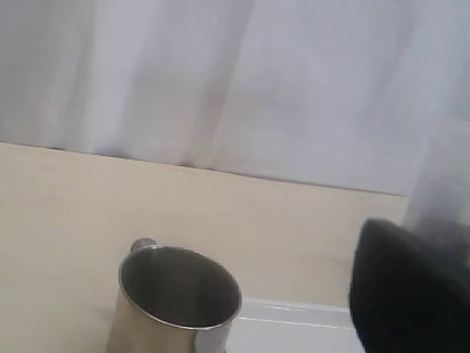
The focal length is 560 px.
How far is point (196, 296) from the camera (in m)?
0.40
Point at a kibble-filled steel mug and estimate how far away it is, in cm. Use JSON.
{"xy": [180, 301], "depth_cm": 40.8}
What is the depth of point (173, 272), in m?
0.41
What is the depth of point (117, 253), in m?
0.53
